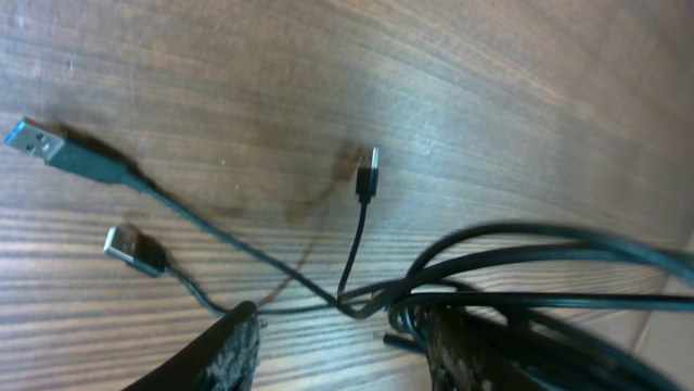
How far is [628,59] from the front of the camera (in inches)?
13.39

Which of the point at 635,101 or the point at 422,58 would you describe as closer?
the point at 422,58

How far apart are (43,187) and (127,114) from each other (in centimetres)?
4.4

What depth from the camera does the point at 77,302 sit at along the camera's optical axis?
0.539ft

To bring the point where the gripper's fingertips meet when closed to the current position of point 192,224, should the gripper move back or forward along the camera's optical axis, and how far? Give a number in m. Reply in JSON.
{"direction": "forward", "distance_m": 0.084}

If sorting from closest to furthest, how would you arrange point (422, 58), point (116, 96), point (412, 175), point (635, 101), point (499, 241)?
point (116, 96), point (422, 58), point (412, 175), point (499, 241), point (635, 101)

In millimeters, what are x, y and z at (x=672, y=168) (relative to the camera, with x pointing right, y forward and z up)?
(461, 494, 39)

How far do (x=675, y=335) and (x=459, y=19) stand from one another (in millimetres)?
808

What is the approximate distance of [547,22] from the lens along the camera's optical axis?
265mm

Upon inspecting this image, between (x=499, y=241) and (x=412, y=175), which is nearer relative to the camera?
(x=412, y=175)

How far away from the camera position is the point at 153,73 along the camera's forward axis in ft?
0.492

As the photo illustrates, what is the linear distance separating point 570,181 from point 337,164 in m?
0.281

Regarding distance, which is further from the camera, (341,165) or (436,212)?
(436,212)

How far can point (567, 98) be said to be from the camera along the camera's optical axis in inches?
12.21

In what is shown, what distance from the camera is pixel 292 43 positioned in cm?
17.6

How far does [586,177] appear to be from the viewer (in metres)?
0.375

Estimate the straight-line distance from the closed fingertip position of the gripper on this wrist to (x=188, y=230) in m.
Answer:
0.118

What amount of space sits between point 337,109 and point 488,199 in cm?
16.9

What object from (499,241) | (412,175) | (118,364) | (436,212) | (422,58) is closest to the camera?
(118,364)

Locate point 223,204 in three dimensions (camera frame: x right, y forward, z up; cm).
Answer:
(-6.5, 18.5, -0.4)

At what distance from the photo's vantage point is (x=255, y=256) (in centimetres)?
20.4

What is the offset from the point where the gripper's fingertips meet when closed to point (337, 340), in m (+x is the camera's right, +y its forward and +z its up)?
(-0.007, 0.167, -0.074)

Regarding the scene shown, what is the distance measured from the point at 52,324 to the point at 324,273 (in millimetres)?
142

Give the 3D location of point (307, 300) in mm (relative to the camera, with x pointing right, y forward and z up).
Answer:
(-27, 235, -69)

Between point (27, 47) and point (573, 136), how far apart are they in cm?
39.2

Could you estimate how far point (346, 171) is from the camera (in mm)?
216

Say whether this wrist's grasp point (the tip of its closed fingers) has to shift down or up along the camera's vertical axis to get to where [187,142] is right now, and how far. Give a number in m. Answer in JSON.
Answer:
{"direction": "up", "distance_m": 0.059}
